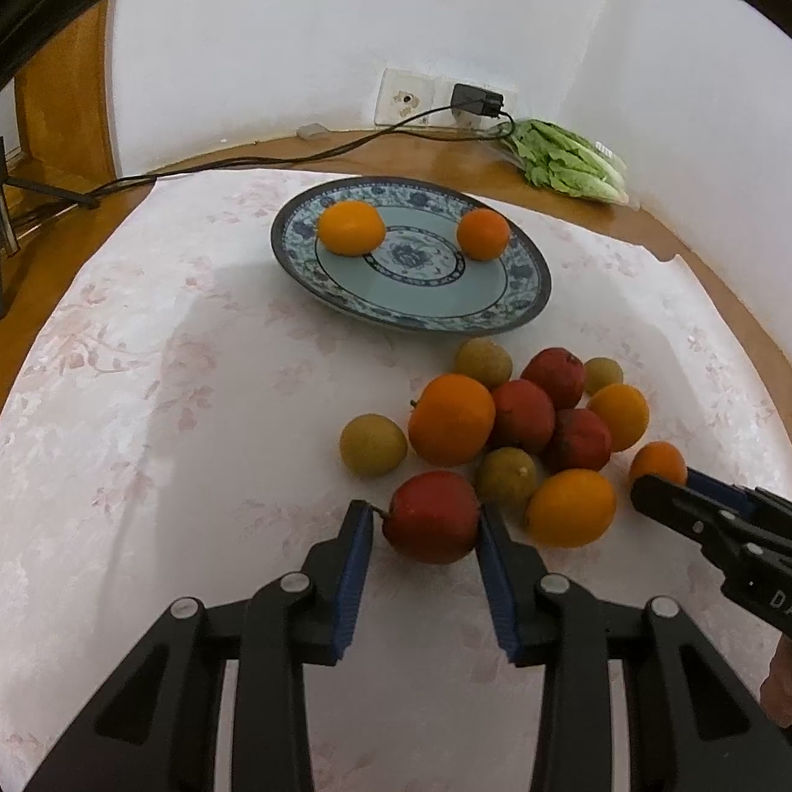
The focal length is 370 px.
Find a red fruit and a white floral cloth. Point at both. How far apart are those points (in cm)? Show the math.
Red fruit: pixel (430, 523), depth: about 10.6 cm
White floral cloth: pixel (162, 457), depth: about 12.4 cm
Offset across the image: about 10.7 cm
Depth offset = 12.4 - 10.6 = 1.8 cm
Straight-line distance = sqrt(offset across the image^2 + depth offset^2) = sqrt(10.7^2 + 1.8^2) = 10.9 cm
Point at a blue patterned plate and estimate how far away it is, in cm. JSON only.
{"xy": [417, 281], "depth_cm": 20.7}
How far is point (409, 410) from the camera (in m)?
0.164
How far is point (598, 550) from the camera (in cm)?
14.9
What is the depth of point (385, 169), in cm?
31.4
